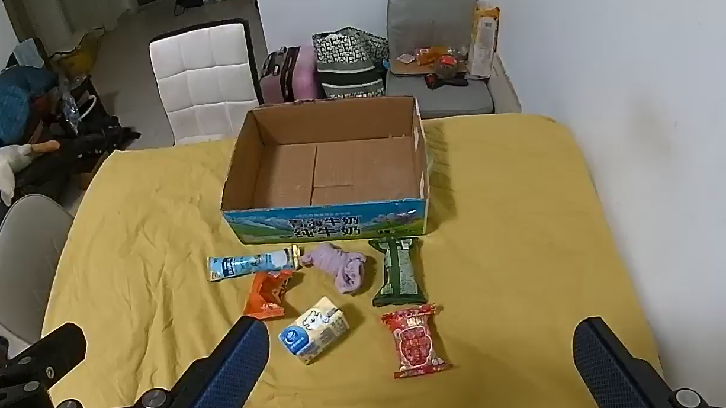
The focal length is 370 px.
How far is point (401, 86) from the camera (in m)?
1.340
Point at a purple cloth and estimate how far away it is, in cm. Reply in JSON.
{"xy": [340, 266], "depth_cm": 54.2}
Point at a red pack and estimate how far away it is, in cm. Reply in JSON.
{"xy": [417, 343], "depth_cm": 49.1}
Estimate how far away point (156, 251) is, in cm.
56.3
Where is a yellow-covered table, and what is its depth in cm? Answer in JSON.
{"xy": [513, 257], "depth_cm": 58.2}
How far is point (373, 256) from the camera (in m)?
0.587
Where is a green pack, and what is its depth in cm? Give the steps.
Location: (399, 280)
Edges: (395, 236), (399, 305)
Size in the image = √((399 − 395)² + (305 − 236)²) = 69 px
True size ≈ 10.7 cm
Distance from the camera = focal length × true size / size in the image = 370 × 10.7 / 69 = 57.4 cm
